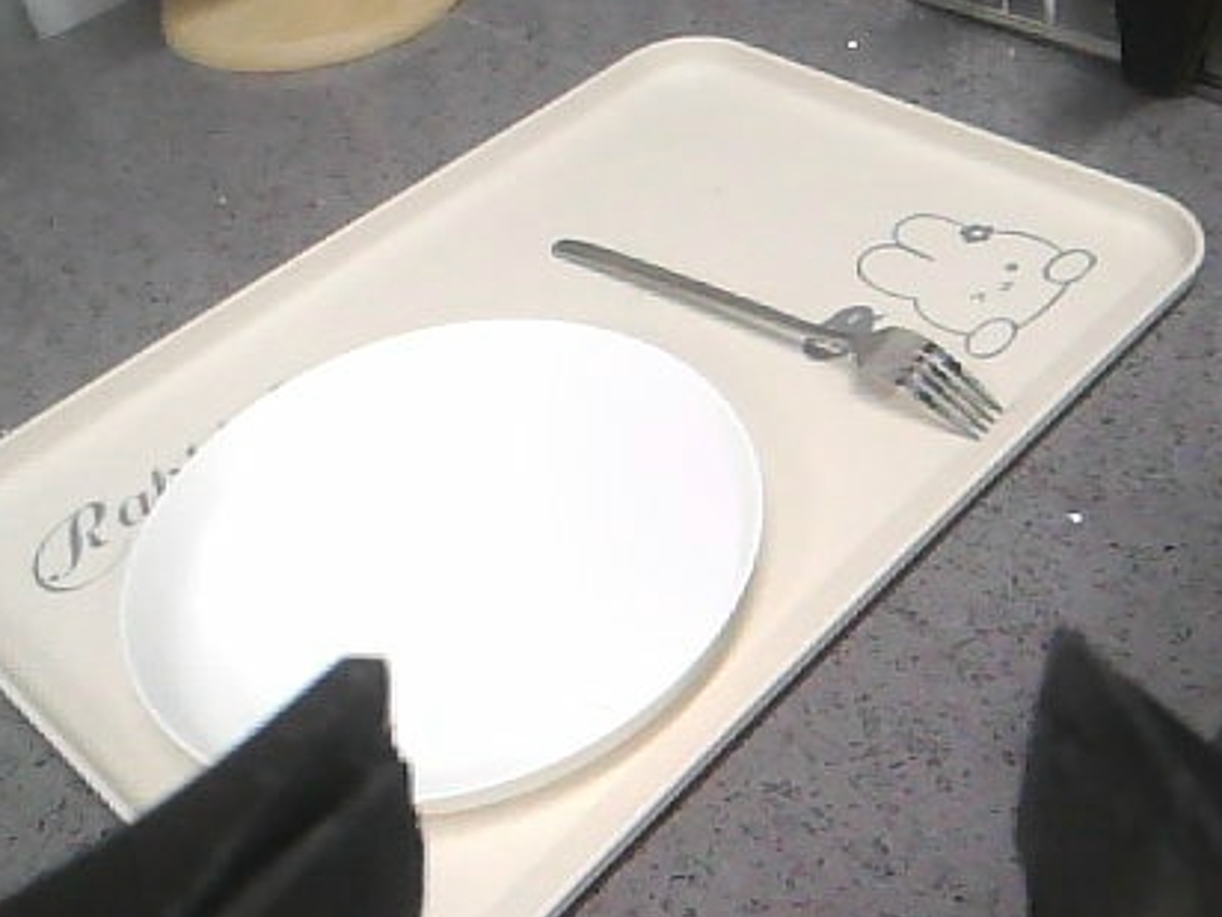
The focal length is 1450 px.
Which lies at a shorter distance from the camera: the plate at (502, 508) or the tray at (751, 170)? the plate
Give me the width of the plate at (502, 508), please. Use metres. approximately 0.182 metres
